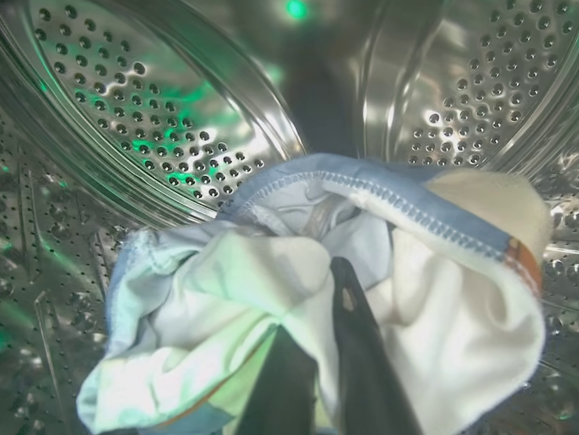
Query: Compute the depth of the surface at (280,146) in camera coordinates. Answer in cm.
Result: The depth is 30.7 cm.
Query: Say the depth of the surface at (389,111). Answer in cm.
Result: Looks like 28.1 cm.
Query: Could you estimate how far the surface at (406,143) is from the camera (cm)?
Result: I'd say 29.2 cm.
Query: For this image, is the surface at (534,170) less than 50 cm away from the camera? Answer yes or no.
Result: Yes
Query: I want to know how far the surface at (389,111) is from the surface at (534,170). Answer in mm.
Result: Close to 132 mm.
